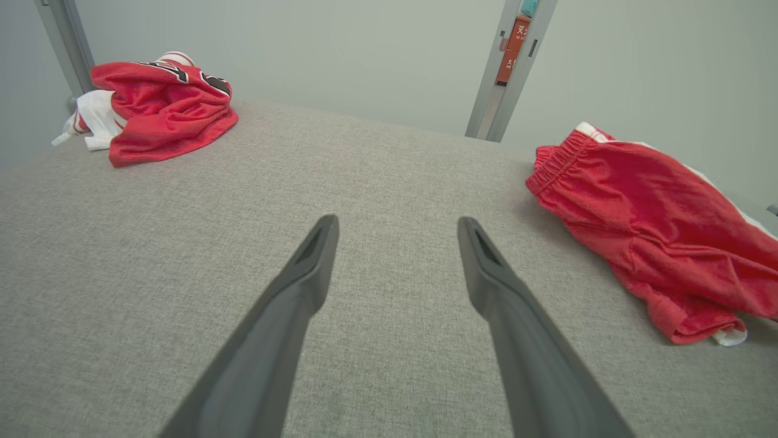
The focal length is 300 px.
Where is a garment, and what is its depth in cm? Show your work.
Location: (690, 253)
Edge pixels: (614, 274), (710, 182)
Size in pixels = √((710 − 614)² + (274 − 182)²) = 133 px
Real size ≈ 9.4 cm
Distance = focal length × real size ÷ size in pixels = 300 × 9.4 ÷ 133 = 21.2 cm
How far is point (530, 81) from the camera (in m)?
0.681
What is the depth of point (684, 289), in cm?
20.8
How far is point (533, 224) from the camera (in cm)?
28.3
